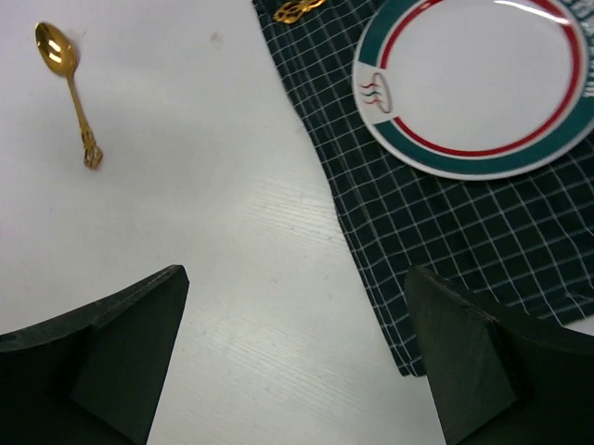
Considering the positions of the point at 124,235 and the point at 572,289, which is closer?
the point at 572,289

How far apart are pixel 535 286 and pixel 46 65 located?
57.8cm

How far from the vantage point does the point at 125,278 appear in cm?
38.2

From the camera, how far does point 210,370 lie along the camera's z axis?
0.34 metres

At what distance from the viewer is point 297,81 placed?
360mm

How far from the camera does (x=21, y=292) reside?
16.44 inches

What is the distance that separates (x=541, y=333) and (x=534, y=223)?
246mm

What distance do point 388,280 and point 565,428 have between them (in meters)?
0.25

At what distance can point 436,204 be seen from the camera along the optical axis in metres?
0.30

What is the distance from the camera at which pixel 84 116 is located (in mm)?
435

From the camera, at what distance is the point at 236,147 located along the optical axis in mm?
372

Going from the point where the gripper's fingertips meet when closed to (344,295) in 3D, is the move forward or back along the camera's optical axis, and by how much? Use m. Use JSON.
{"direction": "forward", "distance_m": 0.170}

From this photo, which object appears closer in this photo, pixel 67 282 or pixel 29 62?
pixel 67 282

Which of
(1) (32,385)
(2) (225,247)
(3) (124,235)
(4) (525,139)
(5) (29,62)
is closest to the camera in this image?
(1) (32,385)

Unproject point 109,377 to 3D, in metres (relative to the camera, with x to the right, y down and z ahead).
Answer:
(-0.046, 0.039, 0.089)

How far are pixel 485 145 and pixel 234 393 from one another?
0.31 meters

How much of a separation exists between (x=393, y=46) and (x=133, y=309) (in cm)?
32.8

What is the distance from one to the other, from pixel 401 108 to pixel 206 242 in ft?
0.73

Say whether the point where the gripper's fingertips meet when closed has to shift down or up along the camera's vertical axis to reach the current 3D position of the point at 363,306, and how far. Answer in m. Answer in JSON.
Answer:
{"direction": "down", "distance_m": 0.052}

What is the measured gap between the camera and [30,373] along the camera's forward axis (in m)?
0.06

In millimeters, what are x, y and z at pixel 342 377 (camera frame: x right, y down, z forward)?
(41, 133, 308)

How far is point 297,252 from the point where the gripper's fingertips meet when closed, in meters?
0.19

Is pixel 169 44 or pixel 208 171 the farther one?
pixel 169 44

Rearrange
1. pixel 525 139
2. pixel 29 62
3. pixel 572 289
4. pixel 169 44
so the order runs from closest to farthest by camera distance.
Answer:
pixel 572 289
pixel 525 139
pixel 169 44
pixel 29 62

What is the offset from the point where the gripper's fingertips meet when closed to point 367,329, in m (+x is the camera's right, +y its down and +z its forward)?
(0.062, 0.071, 0.160)

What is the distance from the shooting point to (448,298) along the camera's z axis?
0.10 meters

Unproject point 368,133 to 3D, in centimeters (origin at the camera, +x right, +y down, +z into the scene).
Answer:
(6.7, -7.9, 33.2)
